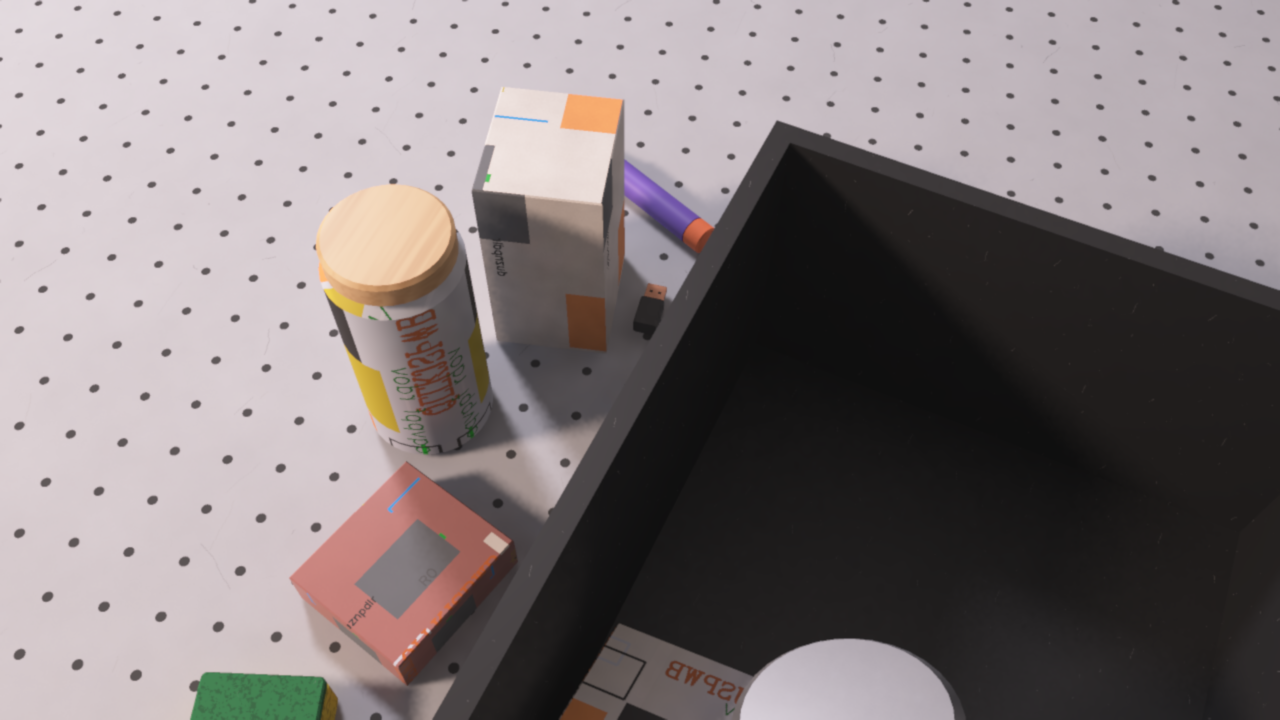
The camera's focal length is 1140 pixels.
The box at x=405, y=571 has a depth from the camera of 22.2 inches.
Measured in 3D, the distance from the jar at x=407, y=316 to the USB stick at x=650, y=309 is 7.5 inches.
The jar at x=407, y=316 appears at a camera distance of 20.4 inches.
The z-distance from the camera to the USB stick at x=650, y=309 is 26.5 inches.
